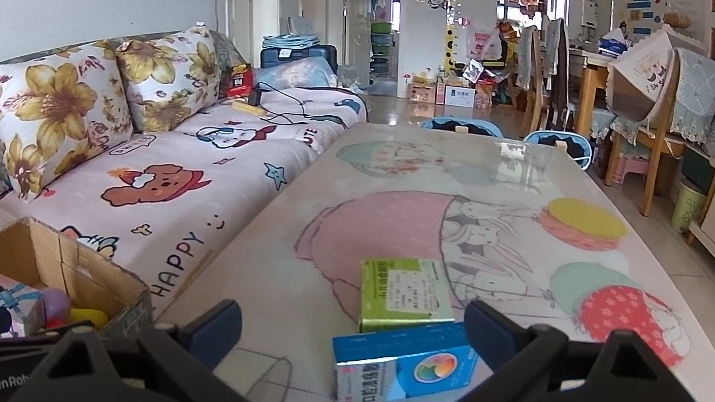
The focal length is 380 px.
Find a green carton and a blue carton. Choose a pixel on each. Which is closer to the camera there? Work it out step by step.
Green carton: at (404, 292), depth ≈ 26.9 cm
Blue carton: at (401, 362), depth ≈ 21.6 cm
Depths: 21.6 < 26.9
Closer to the camera: blue carton
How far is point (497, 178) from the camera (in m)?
0.62
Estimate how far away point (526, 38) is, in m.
2.11
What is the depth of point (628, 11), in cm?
201.6
